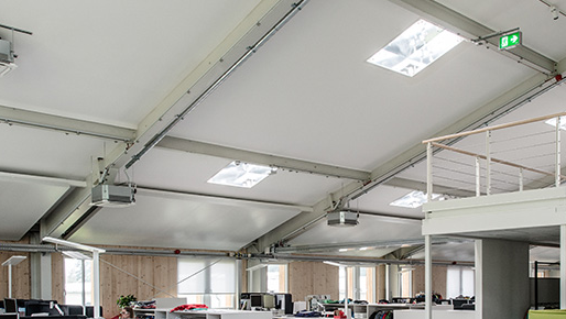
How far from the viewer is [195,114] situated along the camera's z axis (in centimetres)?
988

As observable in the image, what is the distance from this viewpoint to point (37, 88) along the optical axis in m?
8.49

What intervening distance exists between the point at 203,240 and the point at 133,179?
4324 millimetres

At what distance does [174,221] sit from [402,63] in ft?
21.0

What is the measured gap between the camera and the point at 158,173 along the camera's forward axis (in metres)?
11.5

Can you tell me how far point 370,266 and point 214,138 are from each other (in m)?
10.9

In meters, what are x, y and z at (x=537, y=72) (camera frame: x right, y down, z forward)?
(4.05, -1.38, 10.13)

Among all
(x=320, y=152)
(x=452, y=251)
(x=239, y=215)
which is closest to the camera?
(x=320, y=152)

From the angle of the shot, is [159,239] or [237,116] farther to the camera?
[159,239]

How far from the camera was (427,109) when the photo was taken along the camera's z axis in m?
10.8

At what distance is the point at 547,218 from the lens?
25.7 feet

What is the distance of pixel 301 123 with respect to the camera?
10511 millimetres

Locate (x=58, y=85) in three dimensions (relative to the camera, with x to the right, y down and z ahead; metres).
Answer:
(-2.76, -0.90, 8.48)

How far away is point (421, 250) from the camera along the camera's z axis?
20.3 m

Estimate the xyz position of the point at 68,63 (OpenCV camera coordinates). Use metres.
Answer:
(-2.50, -1.11, 8.07)

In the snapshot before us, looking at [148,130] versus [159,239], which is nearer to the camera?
[148,130]

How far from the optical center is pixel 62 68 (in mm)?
8149

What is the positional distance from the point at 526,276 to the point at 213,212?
6474mm

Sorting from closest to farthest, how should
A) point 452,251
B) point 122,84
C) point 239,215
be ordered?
point 122,84, point 239,215, point 452,251

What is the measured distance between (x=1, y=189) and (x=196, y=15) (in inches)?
216

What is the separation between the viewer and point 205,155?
35.7 ft

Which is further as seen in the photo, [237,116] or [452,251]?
[452,251]

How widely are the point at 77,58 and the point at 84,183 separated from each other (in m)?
3.51
